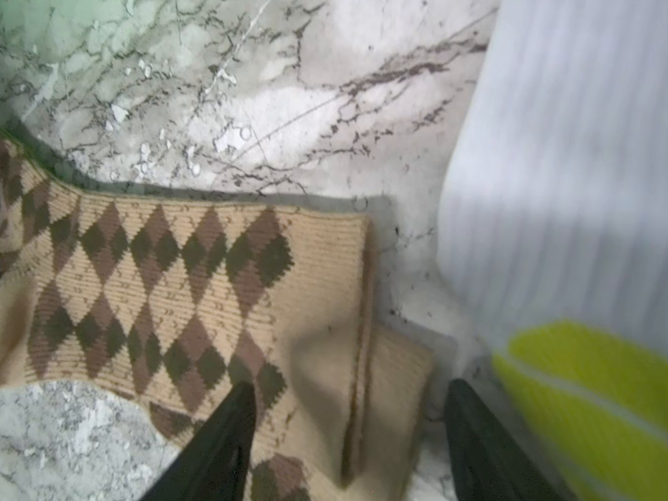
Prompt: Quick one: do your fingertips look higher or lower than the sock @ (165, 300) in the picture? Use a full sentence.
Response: In the picture, the fingertips appear lower than the sock @ (165, 300).

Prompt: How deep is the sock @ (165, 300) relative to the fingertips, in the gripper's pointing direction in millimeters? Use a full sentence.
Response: The gripper's remaining advance to be level with the sock @ (165, 300) is 46mm.

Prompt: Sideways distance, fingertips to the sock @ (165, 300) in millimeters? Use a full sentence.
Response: The left-right offset of the sock @ (165, 300) with respect to the end effector is 78mm to the left.

